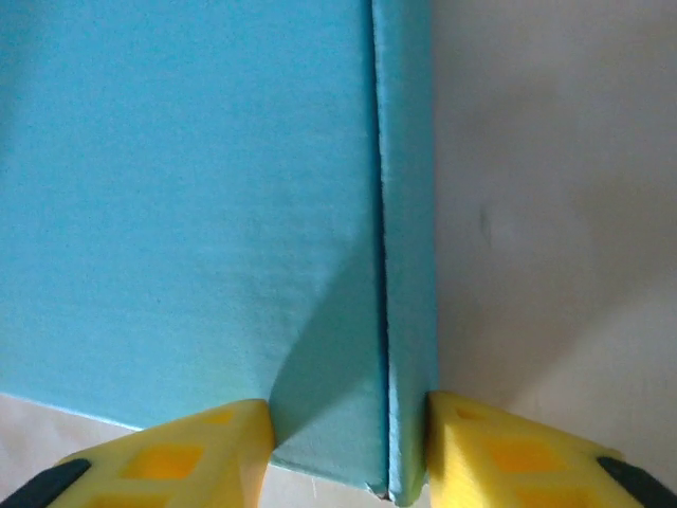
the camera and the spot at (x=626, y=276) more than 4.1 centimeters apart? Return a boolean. true
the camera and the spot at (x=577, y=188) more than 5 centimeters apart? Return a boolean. true
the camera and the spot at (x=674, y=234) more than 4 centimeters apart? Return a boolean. true
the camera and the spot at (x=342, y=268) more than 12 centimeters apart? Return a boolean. false
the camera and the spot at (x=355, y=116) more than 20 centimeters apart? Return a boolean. false
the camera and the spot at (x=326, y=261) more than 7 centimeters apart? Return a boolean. true
